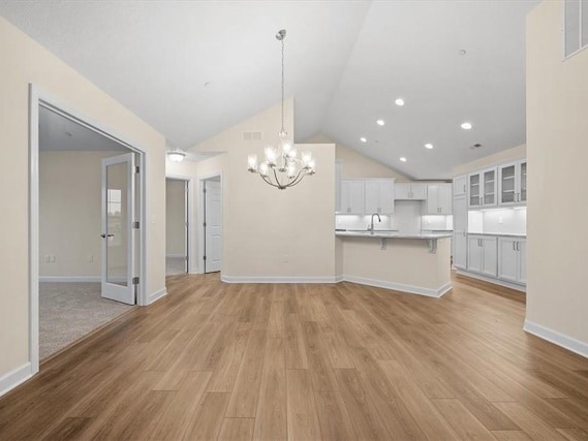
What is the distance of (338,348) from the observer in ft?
8.38

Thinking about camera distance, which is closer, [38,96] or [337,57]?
[38,96]

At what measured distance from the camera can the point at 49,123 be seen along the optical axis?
427cm

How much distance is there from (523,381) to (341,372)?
4.08ft

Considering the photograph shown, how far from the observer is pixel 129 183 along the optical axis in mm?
3932

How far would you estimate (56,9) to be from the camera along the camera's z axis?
1.96m

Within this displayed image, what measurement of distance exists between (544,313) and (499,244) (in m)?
2.86

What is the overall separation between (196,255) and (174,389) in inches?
187

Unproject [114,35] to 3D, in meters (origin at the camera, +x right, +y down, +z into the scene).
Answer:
(-1.53, -1.58, 2.39)

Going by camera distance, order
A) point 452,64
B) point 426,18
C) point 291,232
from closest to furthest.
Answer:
point 426,18 → point 452,64 → point 291,232

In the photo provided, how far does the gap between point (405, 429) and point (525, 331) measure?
2.33 metres

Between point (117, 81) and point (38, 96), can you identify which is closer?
point (38, 96)

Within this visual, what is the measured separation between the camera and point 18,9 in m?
1.82

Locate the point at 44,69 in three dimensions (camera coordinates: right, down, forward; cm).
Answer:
(-195, -118, 216)

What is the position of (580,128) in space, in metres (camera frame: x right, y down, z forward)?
(2.44, -0.79, 2.60)

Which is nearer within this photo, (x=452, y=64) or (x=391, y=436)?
(x=391, y=436)

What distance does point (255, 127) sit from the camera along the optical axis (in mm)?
5486

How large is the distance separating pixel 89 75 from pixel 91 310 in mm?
2807

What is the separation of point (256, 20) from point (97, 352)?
3.60 m

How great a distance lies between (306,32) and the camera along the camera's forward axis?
367 centimetres

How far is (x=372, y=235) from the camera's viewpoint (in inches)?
203

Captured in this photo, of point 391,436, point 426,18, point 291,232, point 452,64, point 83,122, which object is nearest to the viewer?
point 391,436

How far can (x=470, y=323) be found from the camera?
3307 mm
